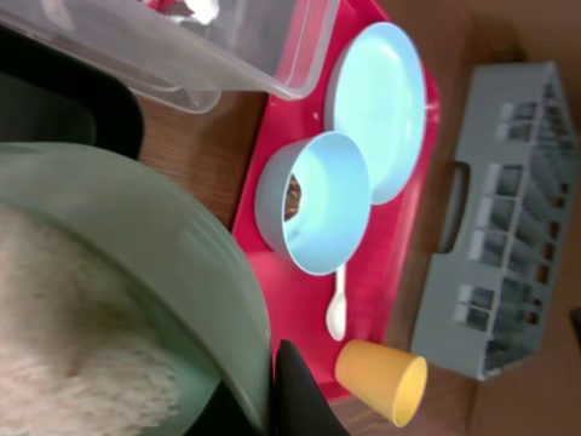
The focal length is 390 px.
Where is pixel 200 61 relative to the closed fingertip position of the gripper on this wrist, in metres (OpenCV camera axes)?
(-0.036, -0.105, 0.082)

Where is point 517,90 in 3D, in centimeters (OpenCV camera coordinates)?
(33.7, -19.0, 59.8)

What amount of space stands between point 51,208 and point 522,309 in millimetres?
1064

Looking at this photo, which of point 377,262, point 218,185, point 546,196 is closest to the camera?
point 218,185

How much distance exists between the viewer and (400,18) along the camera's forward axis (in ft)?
1.475

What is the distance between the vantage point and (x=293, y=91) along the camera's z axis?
0.196 m

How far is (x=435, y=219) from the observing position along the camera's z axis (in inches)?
23.99

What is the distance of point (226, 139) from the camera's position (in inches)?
11.74

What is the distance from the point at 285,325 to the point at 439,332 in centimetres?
33.2

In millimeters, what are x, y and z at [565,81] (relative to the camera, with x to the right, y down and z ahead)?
(499, -248, 733)

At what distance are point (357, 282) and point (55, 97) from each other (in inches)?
14.30

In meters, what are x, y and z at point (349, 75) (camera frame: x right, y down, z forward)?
(0.057, -0.141, 0.391)

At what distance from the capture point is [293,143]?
0.325 metres

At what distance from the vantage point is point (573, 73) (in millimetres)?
705

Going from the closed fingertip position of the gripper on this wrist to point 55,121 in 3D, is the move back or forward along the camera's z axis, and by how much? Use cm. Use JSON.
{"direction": "forward", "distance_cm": 11.3}

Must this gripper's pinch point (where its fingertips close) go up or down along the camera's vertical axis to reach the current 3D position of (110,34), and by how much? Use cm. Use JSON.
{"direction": "up", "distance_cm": 12.5}

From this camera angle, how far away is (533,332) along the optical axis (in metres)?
0.926

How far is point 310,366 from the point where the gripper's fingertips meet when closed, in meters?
0.353

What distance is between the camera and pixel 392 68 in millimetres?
446

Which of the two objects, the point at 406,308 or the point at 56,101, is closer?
the point at 56,101

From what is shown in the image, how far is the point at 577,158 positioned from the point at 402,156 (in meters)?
0.646

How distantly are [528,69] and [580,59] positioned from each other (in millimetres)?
153

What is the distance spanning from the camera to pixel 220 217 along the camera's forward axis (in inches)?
11.95

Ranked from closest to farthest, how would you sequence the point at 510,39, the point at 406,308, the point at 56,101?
1. the point at 56,101
2. the point at 406,308
3. the point at 510,39

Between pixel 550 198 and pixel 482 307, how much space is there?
40.6 centimetres

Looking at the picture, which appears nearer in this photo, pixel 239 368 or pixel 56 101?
pixel 239 368

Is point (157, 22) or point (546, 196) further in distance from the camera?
point (546, 196)
